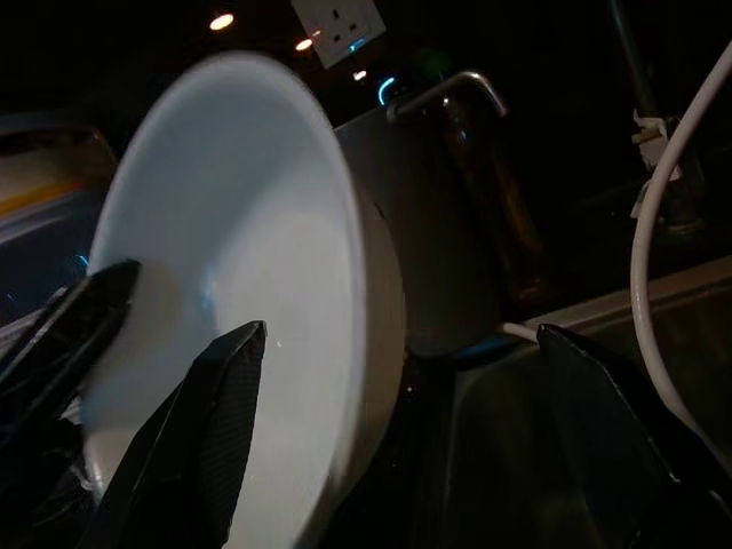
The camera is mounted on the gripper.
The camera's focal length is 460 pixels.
Query: Please determine whether the spot at pixel (x=283, y=233) is closer to the camera than the spot at pixel (x=48, y=212).
1) Yes 2) No
Result: 1)
Query: Give an estimate of the distance between the spot at pixel (x=440, y=170) and the spot at pixel (x=442, y=416).
1) 57 mm 2) 227 mm 3) 143 mm 4) 90 mm
Result: 2)
Query: The spot at pixel (x=706, y=88) closer than the spot at pixel (x=440, y=170)?
1) No 2) Yes
Result: 2)
Query: Not the pixel distance, the real one: how far is the spot at pixel (x=283, y=233) from the spot at pixel (x=706, y=88)?
1) 571 mm 2) 316 mm
Result: 2)
Query: Estimate how far the spot at pixel (x=15, y=214) lies from the spot at pixel (x=670, y=391) in the physical scene.
1) 568 mm 2) 317 mm
Result: 1)
